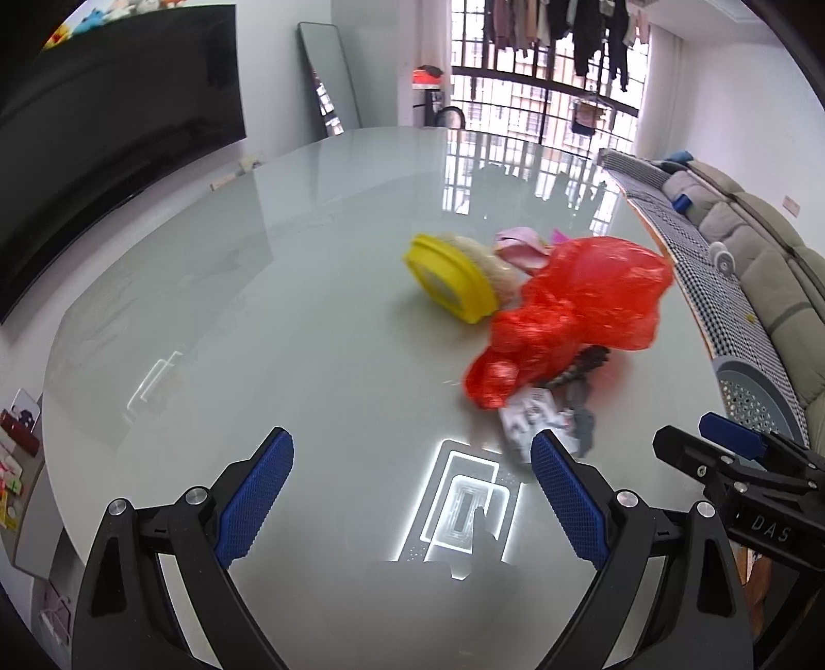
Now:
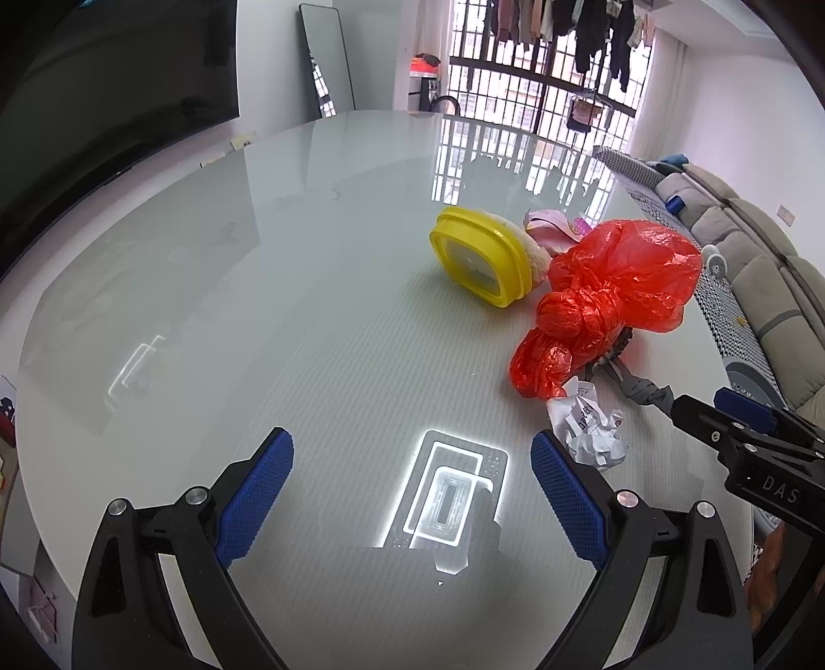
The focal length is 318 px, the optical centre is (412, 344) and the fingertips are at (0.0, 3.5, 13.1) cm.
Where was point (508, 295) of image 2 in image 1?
[474, 313]
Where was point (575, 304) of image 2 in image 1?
[519, 322]
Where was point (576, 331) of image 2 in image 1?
[516, 347]
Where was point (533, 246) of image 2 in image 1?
[498, 268]
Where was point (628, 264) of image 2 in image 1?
[583, 281]
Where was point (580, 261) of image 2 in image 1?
[535, 280]
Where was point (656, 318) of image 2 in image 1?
[612, 333]
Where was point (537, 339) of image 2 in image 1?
[487, 355]
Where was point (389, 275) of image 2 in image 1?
[376, 295]
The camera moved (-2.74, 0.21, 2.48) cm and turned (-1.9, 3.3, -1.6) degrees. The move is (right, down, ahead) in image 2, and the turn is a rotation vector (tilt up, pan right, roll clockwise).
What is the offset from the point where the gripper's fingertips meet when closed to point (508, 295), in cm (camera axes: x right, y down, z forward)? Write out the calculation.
Match in image 1: (474, 313)
Lens distortion: small
Corrected for the turn = (474, 313) rotated by (1.9, -3.3, 1.6) degrees = (456, 304)
Shift in x = 456 - 508 = -52 px
Pixels from centre = 456 - 412 = 44 px
Depth = (focal length * move right - pixels from centre * move ahead) / shift = (318 * (-2.74) - 44 * 2.48) / (-52) = (-871.32 - 109.12) / (-52) = -980.44 / (-52) = 18.9 cm
Right of the camera: about 5.9 cm
Down from the camera: about -3.0 cm
From the fingertips = (right, down, depth) - fingertips = (5.9, -3.0, 18.9) - (0.0, 3.5, 13.1) = (5.9, -6.5, 5.8) cm
Between the fingers? no
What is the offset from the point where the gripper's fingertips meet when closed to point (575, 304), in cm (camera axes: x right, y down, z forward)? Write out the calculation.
Match in image 1: (519, 322)
Lens distortion: too large to triangulate
Estimated depth: about 14.0 cm
Right of the camera: about 7.9 cm
Down from the camera: about -1.9 cm
From the fingertips = (right, down, depth) - fingertips = (7.9, -1.9, 14.0) - (0.0, 3.5, 13.1) = (7.9, -5.4, 0.9) cm
Between the fingers? no
